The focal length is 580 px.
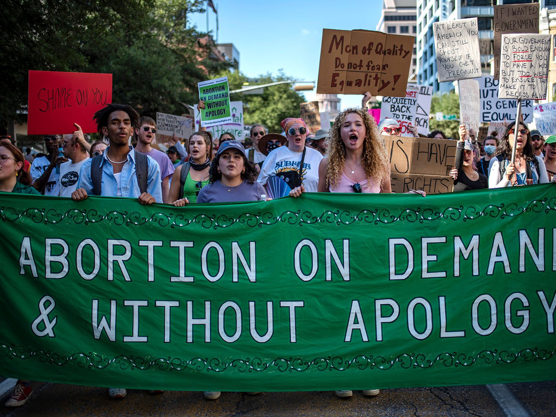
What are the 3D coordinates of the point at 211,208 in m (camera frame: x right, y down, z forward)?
(-0.47, 0.00, 4.14)

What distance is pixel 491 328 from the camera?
397 cm

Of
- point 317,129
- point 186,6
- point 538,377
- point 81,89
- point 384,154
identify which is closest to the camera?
point 538,377

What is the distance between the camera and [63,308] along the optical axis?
4.02 m

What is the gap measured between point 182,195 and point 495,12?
573 cm

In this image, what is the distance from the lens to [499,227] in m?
4.07

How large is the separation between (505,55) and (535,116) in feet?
21.7

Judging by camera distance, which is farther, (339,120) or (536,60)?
(536,60)

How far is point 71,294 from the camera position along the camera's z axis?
4034 millimetres

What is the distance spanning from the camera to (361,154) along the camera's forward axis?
467cm

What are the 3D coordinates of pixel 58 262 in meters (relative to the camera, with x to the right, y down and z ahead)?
(-1.53, 0.38, 4.07)

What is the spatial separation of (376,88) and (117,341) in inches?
163

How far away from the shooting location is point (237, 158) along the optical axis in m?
4.69

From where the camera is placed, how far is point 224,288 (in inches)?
159

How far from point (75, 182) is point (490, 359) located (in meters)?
4.16

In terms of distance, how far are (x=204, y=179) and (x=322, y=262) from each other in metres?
2.04

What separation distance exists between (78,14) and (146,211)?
952 centimetres

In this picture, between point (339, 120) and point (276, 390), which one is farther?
point (339, 120)

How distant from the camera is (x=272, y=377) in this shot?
3.92 m

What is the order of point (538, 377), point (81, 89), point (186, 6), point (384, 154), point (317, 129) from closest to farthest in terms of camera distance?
point (538, 377)
point (384, 154)
point (81, 89)
point (317, 129)
point (186, 6)

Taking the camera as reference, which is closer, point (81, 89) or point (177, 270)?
point (177, 270)

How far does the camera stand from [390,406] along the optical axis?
404cm

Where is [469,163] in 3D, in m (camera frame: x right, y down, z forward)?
(2.15, -0.50, 6.51)
